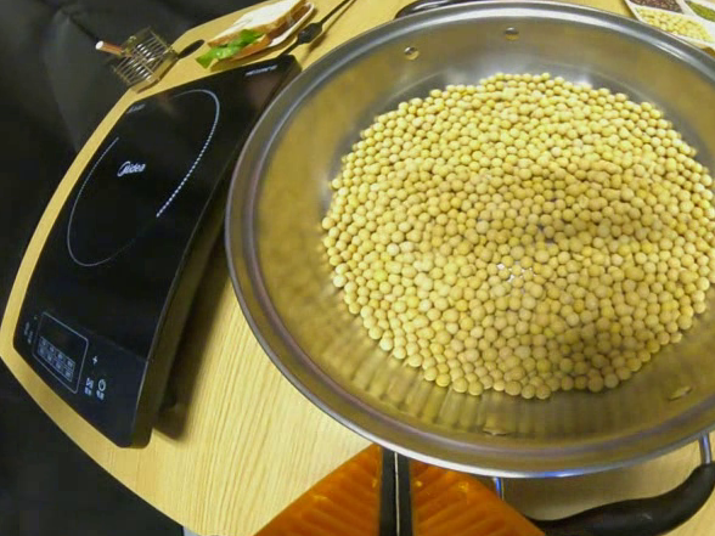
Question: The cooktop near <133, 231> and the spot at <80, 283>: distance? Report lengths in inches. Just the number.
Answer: 2.9

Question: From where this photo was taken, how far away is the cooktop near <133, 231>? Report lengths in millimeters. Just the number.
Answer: 271

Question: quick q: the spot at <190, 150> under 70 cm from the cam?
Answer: yes

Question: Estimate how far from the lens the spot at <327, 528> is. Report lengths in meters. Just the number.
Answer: 0.079

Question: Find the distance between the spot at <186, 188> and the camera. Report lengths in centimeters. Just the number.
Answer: 26.6

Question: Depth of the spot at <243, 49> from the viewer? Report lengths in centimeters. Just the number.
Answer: 41.4

